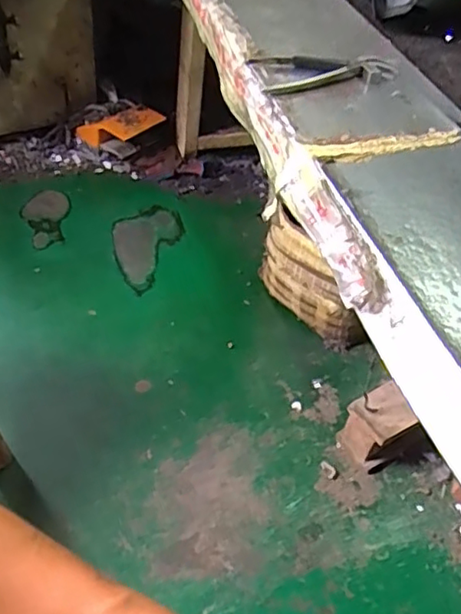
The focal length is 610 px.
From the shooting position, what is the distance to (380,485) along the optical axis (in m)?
1.187

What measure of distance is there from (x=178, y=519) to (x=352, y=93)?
76.0 cm

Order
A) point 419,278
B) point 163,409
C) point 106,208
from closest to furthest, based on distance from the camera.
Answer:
point 419,278, point 163,409, point 106,208

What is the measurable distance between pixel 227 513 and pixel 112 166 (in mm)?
1108

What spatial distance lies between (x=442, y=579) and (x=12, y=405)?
0.863 m

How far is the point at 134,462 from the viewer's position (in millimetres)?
1144

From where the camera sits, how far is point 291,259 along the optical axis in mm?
1366

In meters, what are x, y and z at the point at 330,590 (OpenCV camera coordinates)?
(0.166, 0.472, 1.035)

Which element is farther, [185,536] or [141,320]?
[141,320]

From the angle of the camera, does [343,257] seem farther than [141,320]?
No

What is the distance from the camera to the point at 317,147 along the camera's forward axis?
679 mm

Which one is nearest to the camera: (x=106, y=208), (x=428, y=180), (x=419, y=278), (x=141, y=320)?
(x=419, y=278)

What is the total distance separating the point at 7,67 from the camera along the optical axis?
1648 mm

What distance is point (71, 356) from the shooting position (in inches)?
51.59

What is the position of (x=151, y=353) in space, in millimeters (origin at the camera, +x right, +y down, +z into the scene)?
(-173, 101, 1325)

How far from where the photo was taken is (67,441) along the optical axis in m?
1.172

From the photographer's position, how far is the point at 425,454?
1.243 metres

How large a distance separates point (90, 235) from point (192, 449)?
673 millimetres

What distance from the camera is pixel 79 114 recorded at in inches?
71.12

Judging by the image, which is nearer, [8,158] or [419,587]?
[419,587]

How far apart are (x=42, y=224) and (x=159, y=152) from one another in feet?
1.449

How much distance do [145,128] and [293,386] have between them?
934 mm

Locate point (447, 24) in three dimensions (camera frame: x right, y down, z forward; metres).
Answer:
(0.369, -0.483, 1.047)
